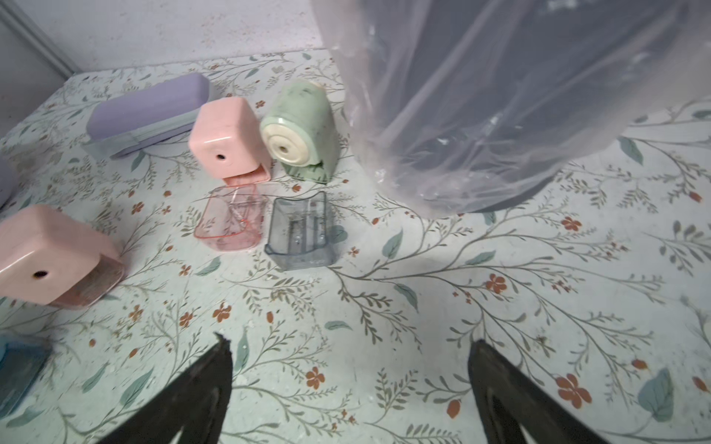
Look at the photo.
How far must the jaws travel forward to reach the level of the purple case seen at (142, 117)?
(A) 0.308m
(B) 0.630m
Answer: (A)
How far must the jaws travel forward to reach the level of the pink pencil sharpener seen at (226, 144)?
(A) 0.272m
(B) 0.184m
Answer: (B)
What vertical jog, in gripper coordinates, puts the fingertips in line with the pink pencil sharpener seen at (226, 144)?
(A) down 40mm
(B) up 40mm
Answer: (B)
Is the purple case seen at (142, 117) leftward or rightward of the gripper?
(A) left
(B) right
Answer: (A)
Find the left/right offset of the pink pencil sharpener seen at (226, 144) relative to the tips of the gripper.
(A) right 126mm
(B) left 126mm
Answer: (B)
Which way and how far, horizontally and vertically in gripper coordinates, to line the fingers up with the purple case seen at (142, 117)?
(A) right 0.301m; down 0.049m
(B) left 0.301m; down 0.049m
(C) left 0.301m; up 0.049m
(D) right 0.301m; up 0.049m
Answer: (C)
